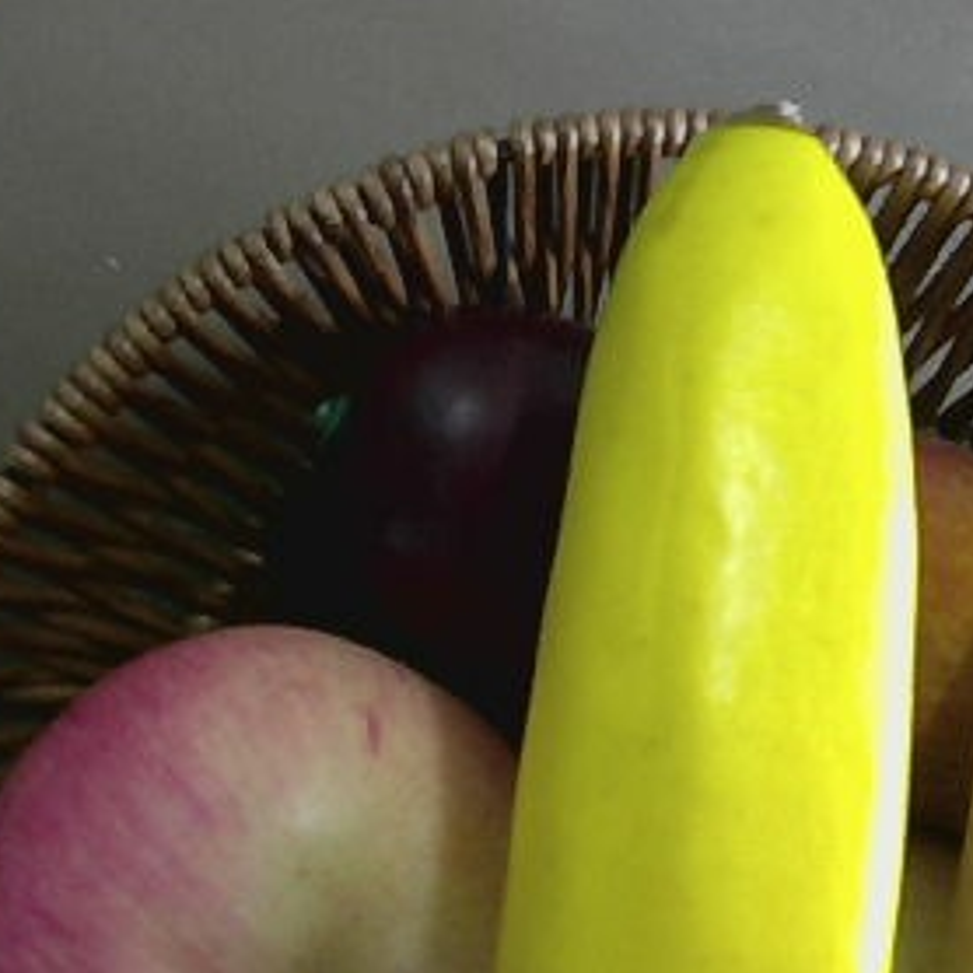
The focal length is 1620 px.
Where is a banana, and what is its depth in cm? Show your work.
Location: (712, 817)
Opposite edges: (548, 608), (913, 650)
Size in the image = √((913 − 548)² + (650 − 608)²) = 367 px
Real size ≈ 3.9 cm
Depth = focal length × real size ÷ size in the image = 1620 × 3.9 ÷ 367 = 17.2 cm
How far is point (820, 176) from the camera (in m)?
0.20
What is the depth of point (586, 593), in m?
0.17
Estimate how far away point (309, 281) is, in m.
0.23
